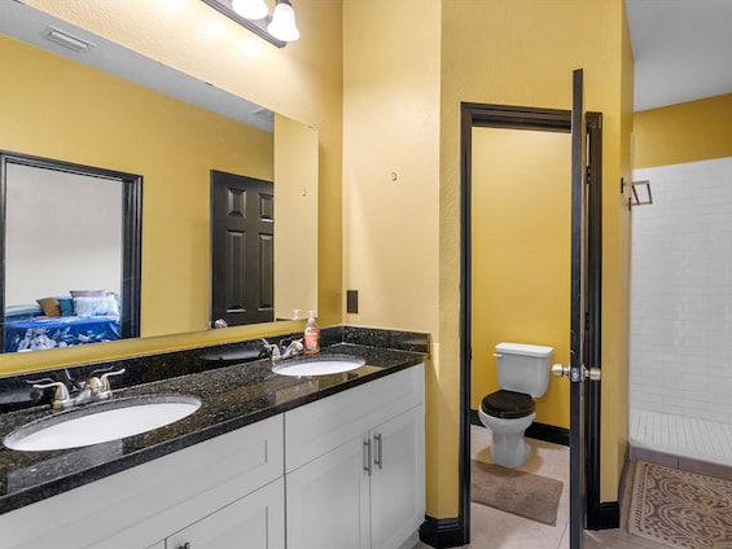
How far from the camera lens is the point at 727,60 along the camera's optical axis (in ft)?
8.48

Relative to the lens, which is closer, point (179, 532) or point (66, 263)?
point (179, 532)

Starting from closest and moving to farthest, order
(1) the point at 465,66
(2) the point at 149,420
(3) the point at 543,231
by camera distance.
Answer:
(2) the point at 149,420 < (1) the point at 465,66 < (3) the point at 543,231

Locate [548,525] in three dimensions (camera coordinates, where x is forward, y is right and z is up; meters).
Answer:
(1.98, 0.90, -1.24)

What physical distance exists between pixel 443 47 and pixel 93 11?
1.33m

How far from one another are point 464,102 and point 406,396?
1.35 meters

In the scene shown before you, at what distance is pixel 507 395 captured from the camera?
2733 millimetres

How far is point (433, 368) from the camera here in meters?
1.89

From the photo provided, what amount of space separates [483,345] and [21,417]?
9.18ft

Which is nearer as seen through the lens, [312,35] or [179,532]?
[179,532]

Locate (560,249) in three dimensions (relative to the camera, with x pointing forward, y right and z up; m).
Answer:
(2.91, 1.41, 0.18)

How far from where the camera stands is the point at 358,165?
214 centimetres

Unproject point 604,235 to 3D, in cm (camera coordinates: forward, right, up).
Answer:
(201, 120, 20)

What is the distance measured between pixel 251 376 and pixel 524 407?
5.84ft

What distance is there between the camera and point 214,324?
1.63 metres

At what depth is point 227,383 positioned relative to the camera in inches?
55.4

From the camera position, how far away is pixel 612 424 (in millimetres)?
2002

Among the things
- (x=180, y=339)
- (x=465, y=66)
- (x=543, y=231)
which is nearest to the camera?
(x=180, y=339)

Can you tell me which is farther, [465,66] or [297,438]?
[465,66]

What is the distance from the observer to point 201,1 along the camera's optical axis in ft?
5.15

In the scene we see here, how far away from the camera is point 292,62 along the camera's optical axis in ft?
6.31

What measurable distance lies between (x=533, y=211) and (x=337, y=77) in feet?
5.73

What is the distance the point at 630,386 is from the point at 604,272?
1.73 m
